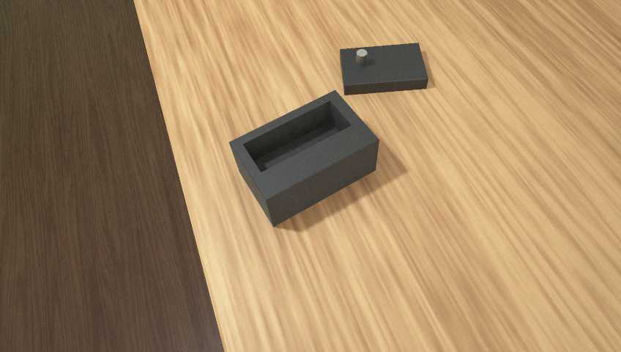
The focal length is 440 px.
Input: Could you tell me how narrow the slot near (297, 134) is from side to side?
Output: 2.6 cm
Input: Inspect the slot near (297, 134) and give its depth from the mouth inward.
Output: 2.2 cm
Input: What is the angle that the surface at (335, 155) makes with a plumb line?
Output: 90°
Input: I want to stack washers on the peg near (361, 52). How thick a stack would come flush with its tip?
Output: 1.2 cm
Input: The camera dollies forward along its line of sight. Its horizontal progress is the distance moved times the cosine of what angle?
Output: 57°
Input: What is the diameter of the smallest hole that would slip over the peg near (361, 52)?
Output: 0.8 cm
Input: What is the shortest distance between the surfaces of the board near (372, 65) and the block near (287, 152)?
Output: 2.8 cm
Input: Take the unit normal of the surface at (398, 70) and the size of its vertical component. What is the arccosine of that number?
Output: 0°
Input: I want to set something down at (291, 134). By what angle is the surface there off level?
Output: 90°
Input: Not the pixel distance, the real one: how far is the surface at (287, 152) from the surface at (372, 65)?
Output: 10.6 cm
